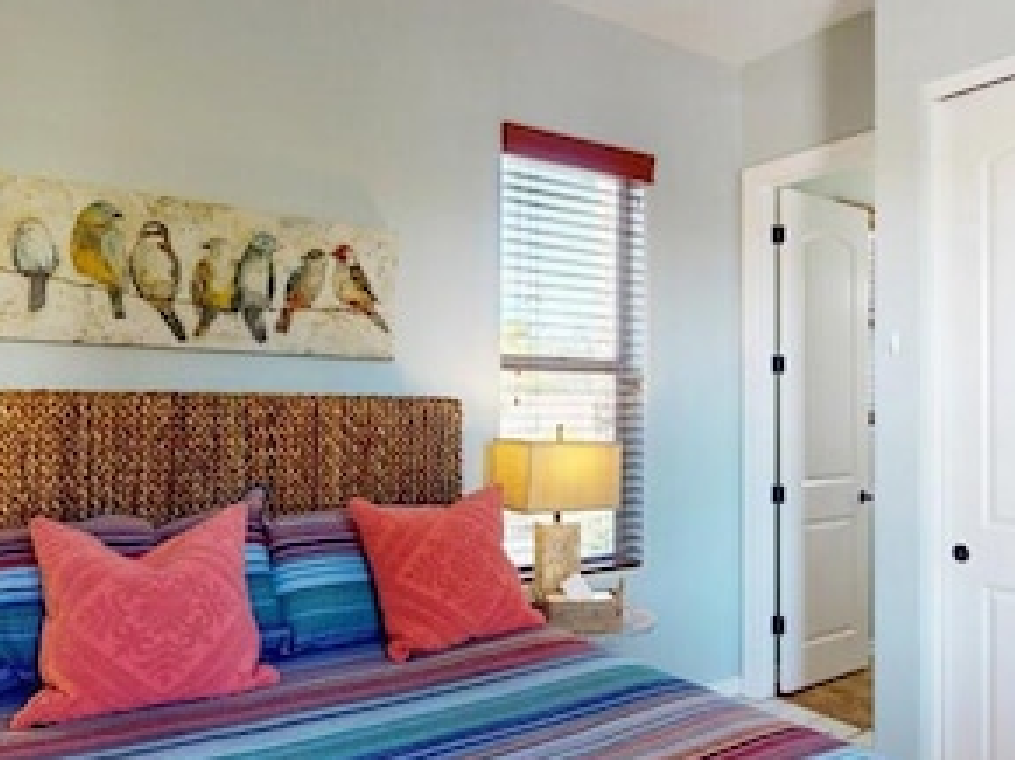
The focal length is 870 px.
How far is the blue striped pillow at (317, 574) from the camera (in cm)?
219.1
